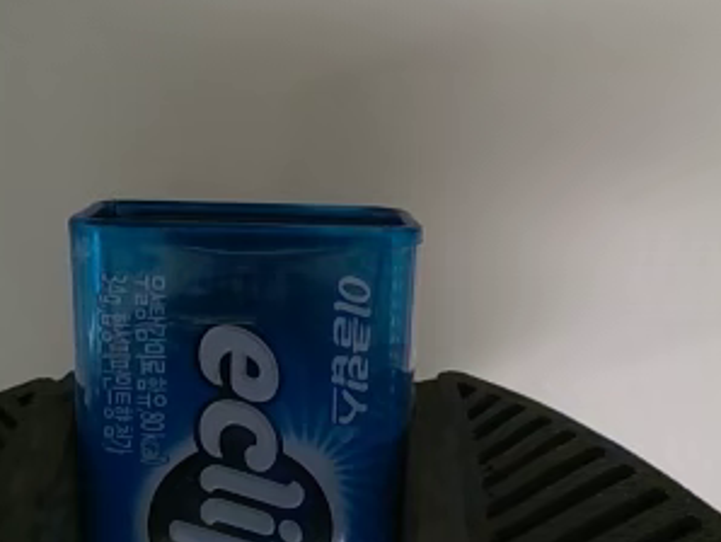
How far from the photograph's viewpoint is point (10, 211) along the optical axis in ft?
0.461

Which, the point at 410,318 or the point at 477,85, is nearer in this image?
the point at 410,318

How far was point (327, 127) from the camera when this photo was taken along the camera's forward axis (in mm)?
148

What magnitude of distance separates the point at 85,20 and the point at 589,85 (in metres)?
0.078

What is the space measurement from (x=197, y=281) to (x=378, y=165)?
0.055 m

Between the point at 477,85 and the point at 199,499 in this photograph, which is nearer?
the point at 199,499

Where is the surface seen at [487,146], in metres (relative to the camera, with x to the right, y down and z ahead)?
(0.020, -0.019, 0.152)

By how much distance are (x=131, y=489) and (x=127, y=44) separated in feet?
0.228

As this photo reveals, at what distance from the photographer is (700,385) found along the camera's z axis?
162 mm

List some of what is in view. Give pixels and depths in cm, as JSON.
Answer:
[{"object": "glossy blue box", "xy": [243, 514], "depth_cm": 10.5}]

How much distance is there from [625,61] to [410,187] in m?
0.040

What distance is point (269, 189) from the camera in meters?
0.147

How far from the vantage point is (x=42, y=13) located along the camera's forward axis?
0.139 metres

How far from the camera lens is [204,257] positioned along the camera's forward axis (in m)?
0.101

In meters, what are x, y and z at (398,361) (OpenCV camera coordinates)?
(0.004, 0.010, 0.105)

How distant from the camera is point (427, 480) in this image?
96 millimetres

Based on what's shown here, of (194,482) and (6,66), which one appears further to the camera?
(6,66)

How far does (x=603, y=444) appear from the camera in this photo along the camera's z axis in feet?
0.331
